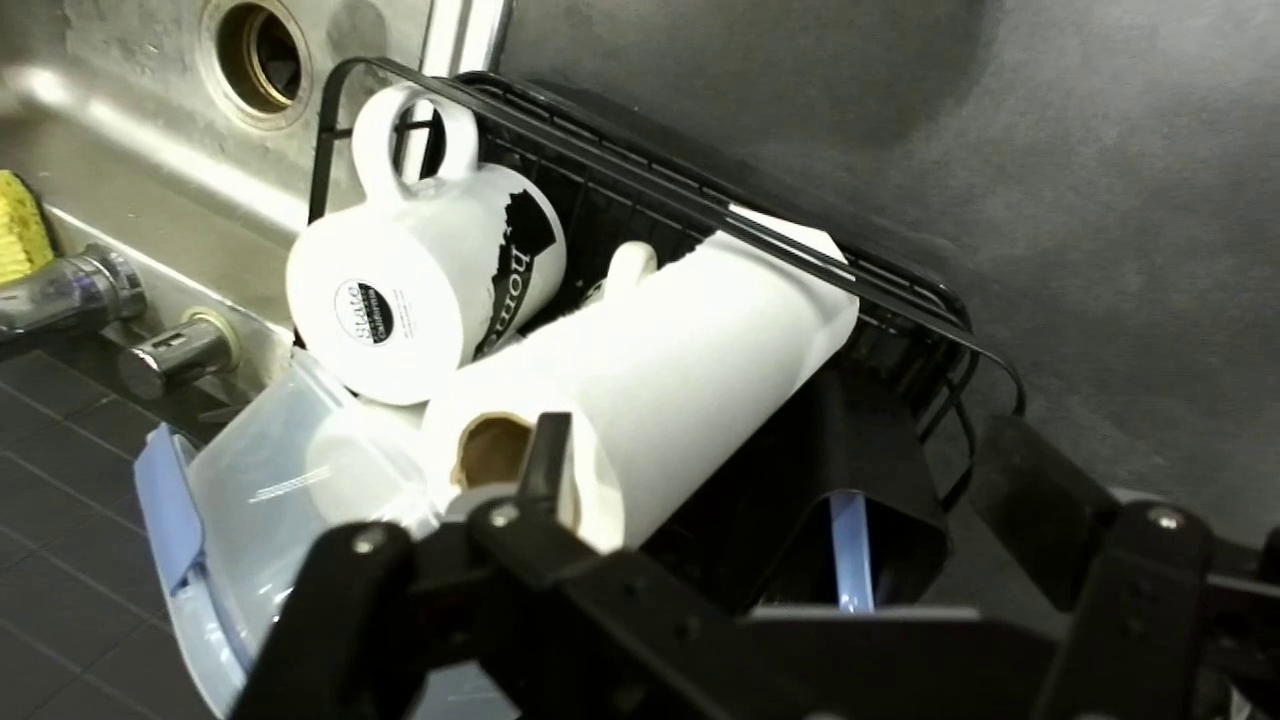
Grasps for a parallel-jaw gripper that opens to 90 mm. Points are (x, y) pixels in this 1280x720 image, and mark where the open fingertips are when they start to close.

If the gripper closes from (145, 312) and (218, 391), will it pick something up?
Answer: Yes

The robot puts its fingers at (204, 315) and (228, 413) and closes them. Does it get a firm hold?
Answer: No

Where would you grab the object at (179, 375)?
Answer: [[149, 333], [204, 383]]

